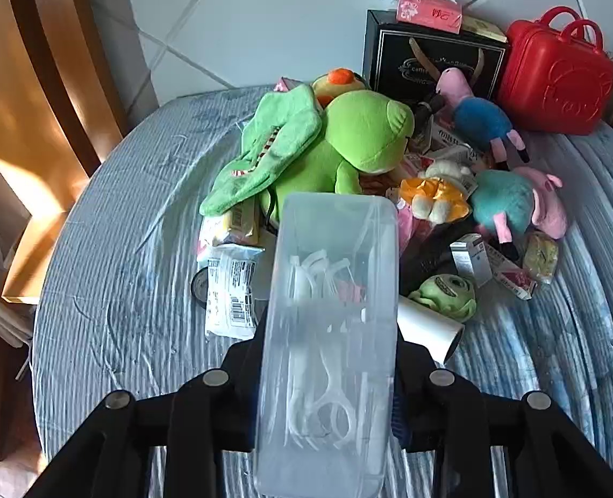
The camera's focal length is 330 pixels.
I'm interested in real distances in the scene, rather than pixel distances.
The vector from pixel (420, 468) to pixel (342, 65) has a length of seventy-five centimetres.
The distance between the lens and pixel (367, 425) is seven centimetres.
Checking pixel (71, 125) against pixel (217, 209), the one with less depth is pixel (217, 209).
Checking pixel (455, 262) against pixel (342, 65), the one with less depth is pixel (455, 262).
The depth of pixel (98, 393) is thirty-two centimetres.
